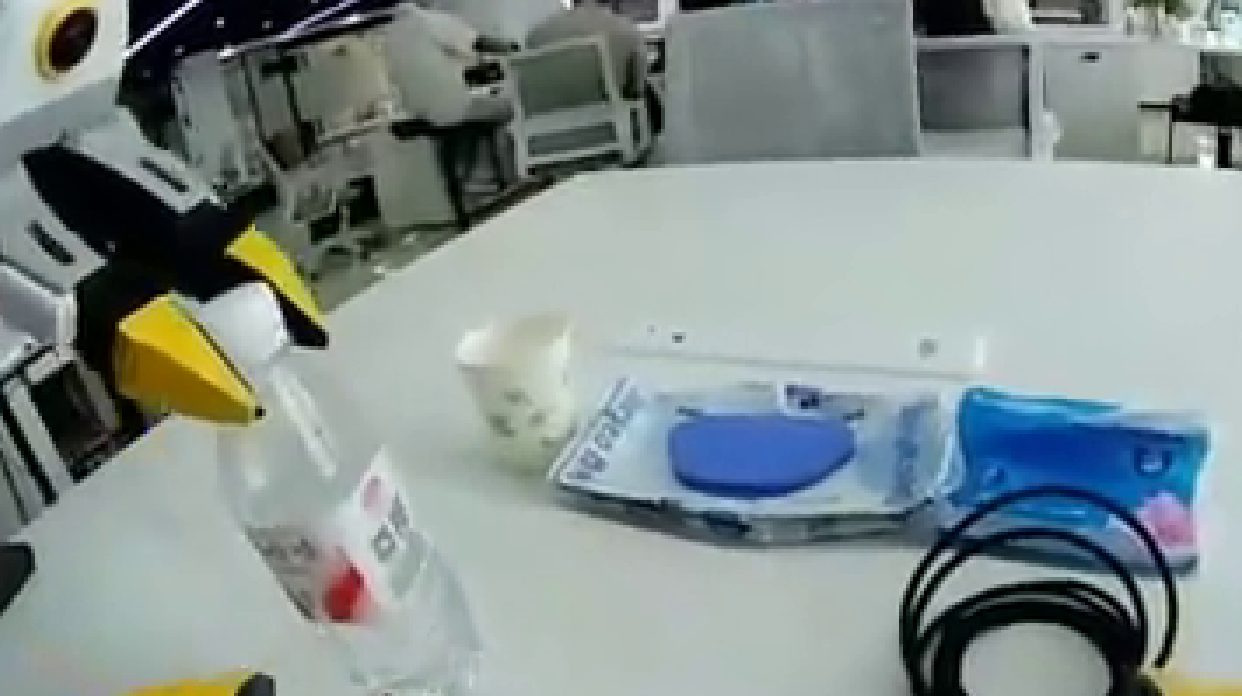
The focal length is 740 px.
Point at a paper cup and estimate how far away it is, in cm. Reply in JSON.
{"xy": [519, 379], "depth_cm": 45.2}
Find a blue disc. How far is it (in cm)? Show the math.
Location: (753, 449)
Opposite edges: (669, 454), (851, 454)
Span in the image = 851 − 669 = 182 px
Real span ≈ 10.8 cm
Depth = focal length × real span ÷ span in the image = 740 × 10.8 ÷ 182 = 43.9 cm
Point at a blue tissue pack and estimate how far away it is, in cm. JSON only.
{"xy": [1079, 456], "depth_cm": 33.4}
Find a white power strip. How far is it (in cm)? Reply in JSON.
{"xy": [830, 351], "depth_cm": 55.6}
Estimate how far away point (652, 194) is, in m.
1.085
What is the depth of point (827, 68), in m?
1.178
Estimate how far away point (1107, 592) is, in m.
0.299
